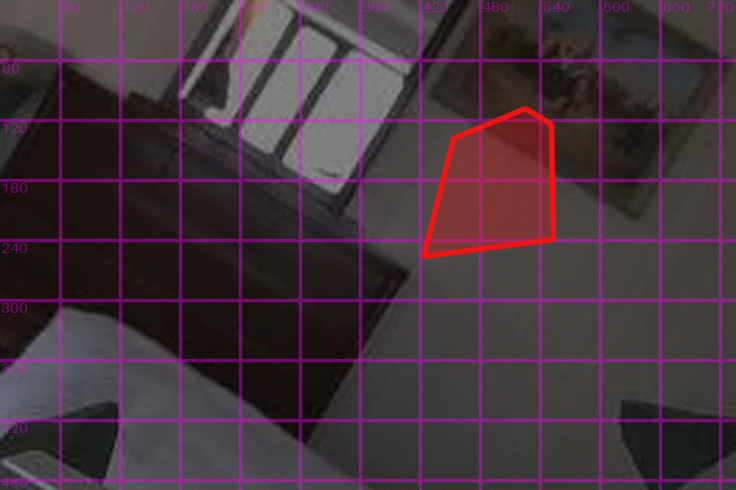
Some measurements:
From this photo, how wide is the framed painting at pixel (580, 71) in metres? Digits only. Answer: 0.83
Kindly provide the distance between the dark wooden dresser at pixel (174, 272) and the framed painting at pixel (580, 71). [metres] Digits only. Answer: 1.50
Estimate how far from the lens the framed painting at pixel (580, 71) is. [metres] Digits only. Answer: 3.65
